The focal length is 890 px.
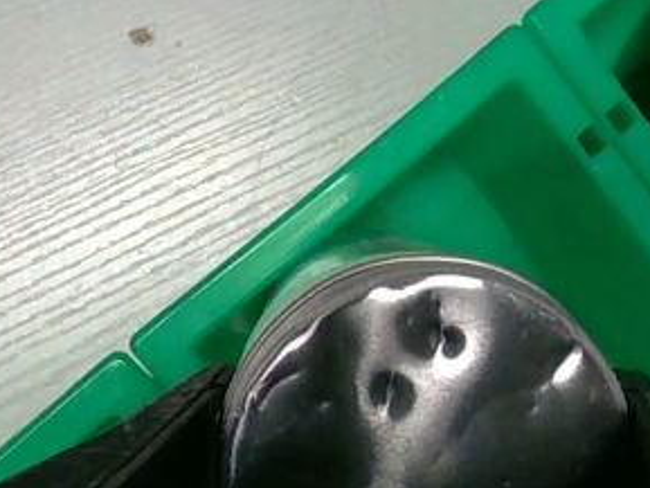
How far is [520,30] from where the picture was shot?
0.214 meters

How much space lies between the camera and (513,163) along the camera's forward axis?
24.9cm

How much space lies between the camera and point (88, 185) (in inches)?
10.90

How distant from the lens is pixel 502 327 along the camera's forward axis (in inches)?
4.68

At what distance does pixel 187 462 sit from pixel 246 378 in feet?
0.045

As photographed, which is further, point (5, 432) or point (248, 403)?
point (5, 432)

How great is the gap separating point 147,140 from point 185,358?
10.0cm

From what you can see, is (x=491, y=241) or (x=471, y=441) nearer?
(x=471, y=441)

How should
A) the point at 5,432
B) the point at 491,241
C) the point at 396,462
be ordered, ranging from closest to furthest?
the point at 396,462, the point at 5,432, the point at 491,241

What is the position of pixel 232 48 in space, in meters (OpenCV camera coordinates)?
(-0.028, -0.060, 0.285)

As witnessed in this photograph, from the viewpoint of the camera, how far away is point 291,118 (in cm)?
28.6

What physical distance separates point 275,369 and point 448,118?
0.110 m

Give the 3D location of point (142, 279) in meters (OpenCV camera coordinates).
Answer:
(-0.054, 0.011, 0.277)

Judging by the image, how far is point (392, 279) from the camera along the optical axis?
11.9 centimetres

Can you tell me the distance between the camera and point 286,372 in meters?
0.119

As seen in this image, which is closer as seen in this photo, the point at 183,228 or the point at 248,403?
the point at 248,403

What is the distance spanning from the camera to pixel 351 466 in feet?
0.388

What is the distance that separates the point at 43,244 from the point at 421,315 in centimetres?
18.3

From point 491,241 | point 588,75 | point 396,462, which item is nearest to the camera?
point 396,462

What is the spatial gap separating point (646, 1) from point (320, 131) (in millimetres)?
107

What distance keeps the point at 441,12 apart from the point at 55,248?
0.467 ft

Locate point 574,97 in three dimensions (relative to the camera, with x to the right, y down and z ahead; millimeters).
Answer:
(62, -36, 214)

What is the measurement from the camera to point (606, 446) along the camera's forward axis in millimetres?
120
